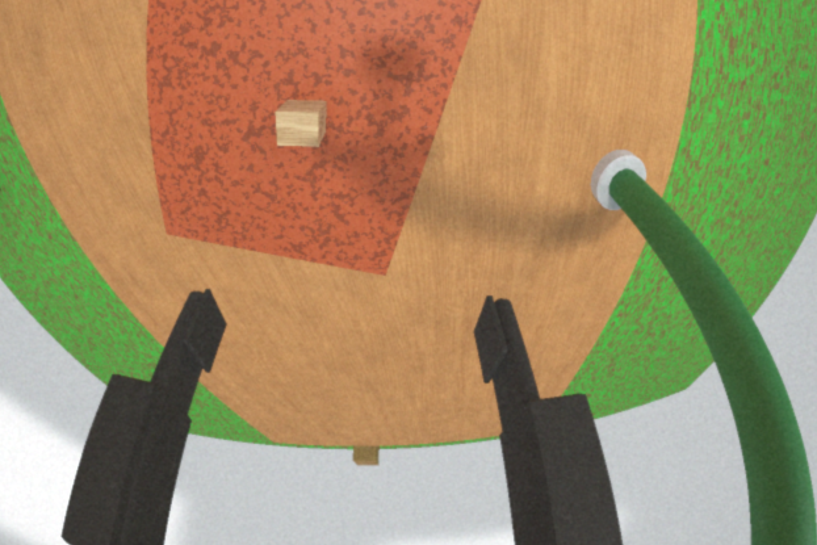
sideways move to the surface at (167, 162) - left: 28.5 cm
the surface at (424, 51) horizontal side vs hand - right
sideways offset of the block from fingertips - left: 6.9 cm
